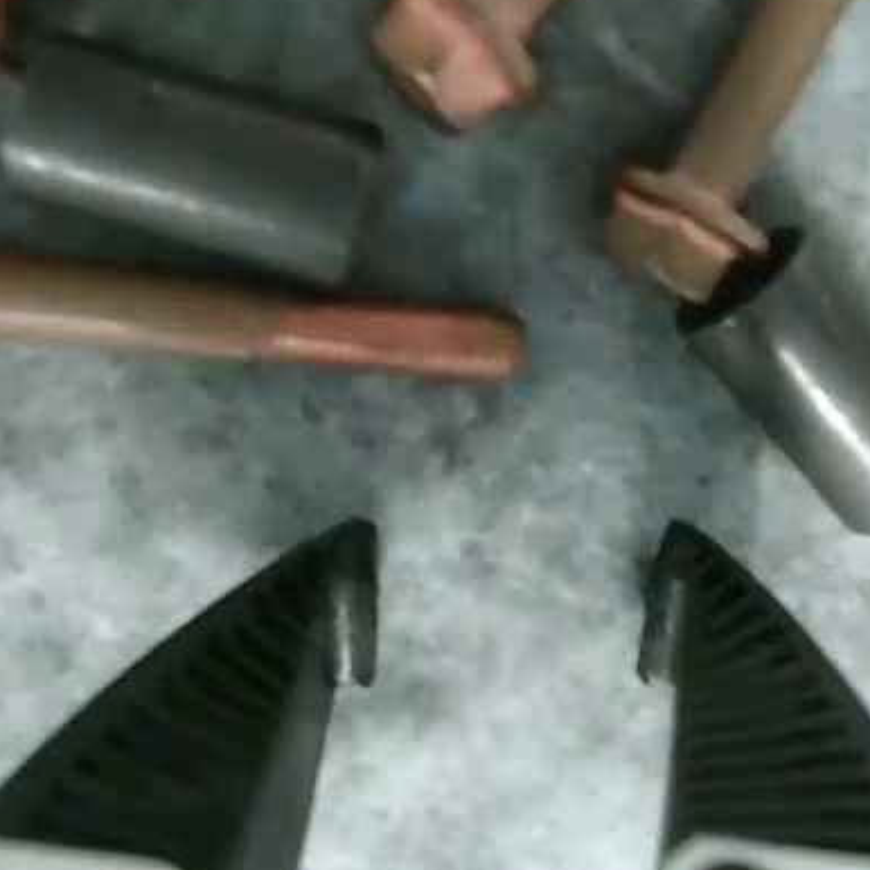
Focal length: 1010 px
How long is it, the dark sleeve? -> I make the dark sleeve about 3.6 cm.
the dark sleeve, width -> 1.7 cm
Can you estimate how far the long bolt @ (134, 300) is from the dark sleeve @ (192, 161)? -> About 1.8 cm, straight-line.
